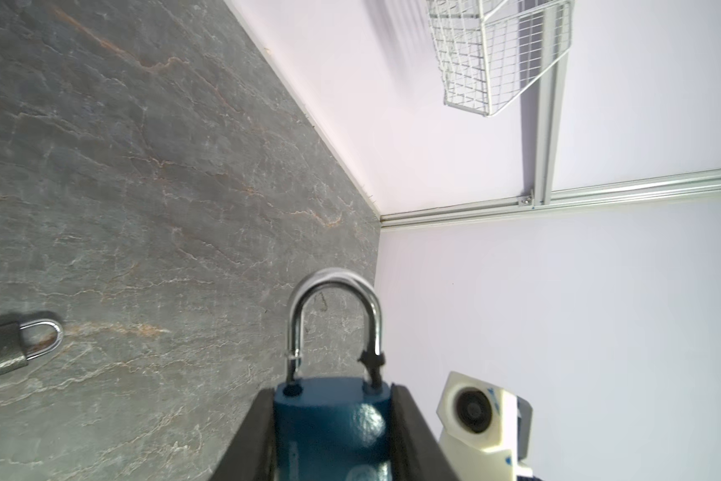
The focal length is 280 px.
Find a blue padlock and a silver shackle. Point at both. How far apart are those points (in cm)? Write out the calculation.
Blue padlock: pixel (330, 412), depth ~ 8.1 cm
Silver shackle: pixel (333, 276), depth ~ 8.8 cm
Difference across the image ~ 3.6 cm
Depth difference = 8.8 - 8.1 = 0.7 cm
Distance = sqrt(difference across the image**2 + depth difference**2) = sqrt(3.6**2 + 0.7**2) = 3.7 cm
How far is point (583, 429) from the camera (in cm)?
50.9
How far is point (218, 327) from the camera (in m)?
0.351
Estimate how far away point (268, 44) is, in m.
0.456
